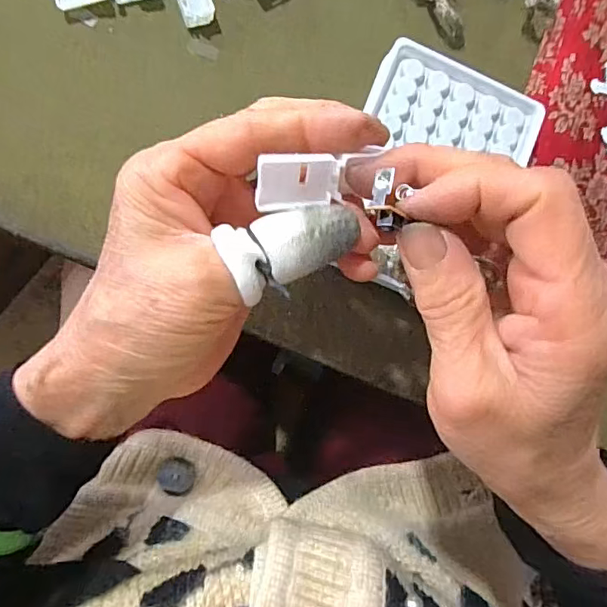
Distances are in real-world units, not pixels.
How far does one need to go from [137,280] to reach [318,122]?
0.08 meters

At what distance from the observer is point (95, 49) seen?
0.29 metres

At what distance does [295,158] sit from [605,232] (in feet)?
0.78

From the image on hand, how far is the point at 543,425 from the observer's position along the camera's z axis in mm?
159

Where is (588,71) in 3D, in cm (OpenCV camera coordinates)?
(17.6, -14.4, 32.2)

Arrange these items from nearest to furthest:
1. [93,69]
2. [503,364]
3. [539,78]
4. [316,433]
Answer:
[503,364] → [93,69] → [539,78] → [316,433]

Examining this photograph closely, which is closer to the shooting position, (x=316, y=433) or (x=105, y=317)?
(x=105, y=317)

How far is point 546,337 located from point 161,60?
258 mm

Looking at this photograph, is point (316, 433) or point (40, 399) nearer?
point (40, 399)

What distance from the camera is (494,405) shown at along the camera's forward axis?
159 mm

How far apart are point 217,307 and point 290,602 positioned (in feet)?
0.42

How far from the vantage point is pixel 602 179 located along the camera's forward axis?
1.056 ft

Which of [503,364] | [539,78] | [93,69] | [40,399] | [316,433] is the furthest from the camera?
[316,433]

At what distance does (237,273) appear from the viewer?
6.71 inches

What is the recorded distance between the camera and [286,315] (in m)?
0.30

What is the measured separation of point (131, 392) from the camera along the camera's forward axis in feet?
0.64

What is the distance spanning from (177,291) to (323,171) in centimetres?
6.5

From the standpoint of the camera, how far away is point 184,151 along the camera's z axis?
0.576ft

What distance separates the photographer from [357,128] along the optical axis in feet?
0.58

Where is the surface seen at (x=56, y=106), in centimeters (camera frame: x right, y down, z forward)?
(-13.8, -10.9, 28.7)

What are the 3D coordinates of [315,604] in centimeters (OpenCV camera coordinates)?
(0.4, 12.1, 21.7)

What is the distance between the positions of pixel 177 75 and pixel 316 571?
26.5cm

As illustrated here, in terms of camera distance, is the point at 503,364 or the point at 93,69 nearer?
the point at 503,364
